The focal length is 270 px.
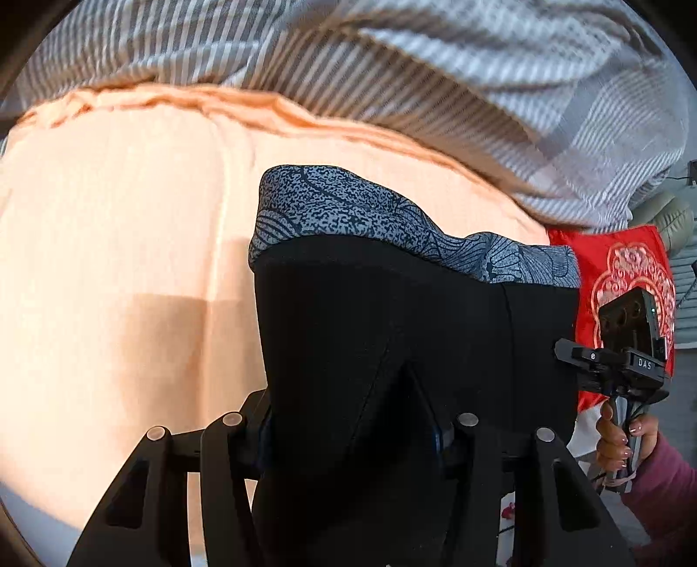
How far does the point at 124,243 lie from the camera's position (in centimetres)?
15.7

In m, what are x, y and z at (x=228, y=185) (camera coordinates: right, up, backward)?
(-0.112, 0.102, -0.213)

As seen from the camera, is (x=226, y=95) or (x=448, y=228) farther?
(x=448, y=228)

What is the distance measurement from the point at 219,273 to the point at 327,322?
14.4 cm

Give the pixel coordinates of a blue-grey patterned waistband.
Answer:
(370, 214)

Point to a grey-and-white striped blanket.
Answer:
(392,66)

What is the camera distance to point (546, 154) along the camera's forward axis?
263 mm

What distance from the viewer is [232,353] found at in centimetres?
19.5

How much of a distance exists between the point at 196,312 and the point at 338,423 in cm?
15.4

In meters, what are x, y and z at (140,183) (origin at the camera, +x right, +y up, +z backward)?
(-0.185, 0.100, -0.167)

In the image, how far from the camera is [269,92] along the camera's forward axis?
216 mm

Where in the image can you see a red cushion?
(619,271)

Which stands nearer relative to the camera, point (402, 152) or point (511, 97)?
point (511, 97)

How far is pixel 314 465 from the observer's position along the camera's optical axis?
0.272 feet

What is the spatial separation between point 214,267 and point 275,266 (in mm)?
126

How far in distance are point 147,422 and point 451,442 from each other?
20.9cm

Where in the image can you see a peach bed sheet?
(109, 262)

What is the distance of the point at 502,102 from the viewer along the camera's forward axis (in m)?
0.20

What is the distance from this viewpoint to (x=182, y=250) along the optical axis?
18.6 cm

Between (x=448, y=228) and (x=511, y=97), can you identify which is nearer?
(x=511, y=97)

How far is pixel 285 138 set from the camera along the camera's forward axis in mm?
252
